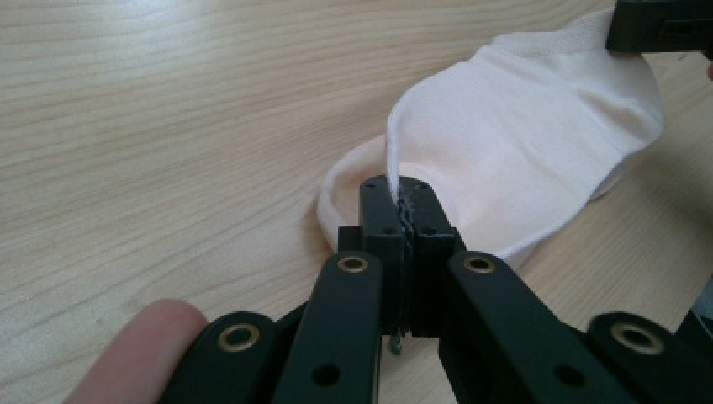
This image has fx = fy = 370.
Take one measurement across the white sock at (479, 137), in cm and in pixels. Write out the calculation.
Actual span ~ 8.0 cm
Edge pixels: (428, 77), (555, 228)
Apparent span = sqrt((555 - 428)**2 + (228 - 77)**2) = 197 px
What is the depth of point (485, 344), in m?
0.06
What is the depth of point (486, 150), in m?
0.16
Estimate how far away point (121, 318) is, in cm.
10.6
